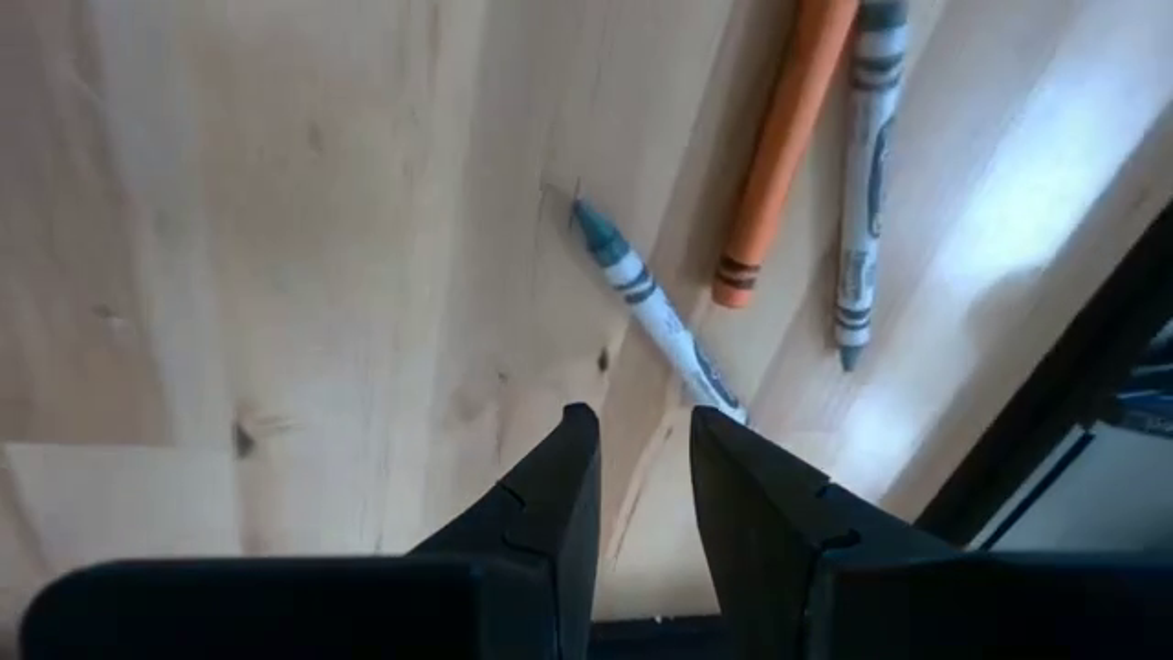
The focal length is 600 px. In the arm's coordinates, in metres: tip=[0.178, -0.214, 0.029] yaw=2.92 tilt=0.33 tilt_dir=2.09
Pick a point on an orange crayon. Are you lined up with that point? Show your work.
Orange crayon: pixel (763, 189)
Where the gripper would land: (604, 310)
Error right in the image ~ 0.033 m
Error up in the image ~ 0.030 m
Image right, in the arm's axes = (cos(yaw), sin(yaw)) = (cos(2.92), sin(2.92)) = (-0.976, 0.220)
Image up, in the arm's axes = (-sin(yaw), cos(yaw)) = (-0.220, -0.976)
Move = error right * image right + error up * image up = 0.033 * (-0.976, 0.220) + 0.030 * (-0.220, -0.976) = (-0.039, -0.022) m
Goal = tip + move = (0.178, -0.214) + (-0.039, -0.022) = (0.139, -0.236) m
Distance to move = sqrt((-0.039)**2 + (-0.022)**2) = 0.045 m
Lined up (within 0.02 m)? 0.045 >= 0.02, so no
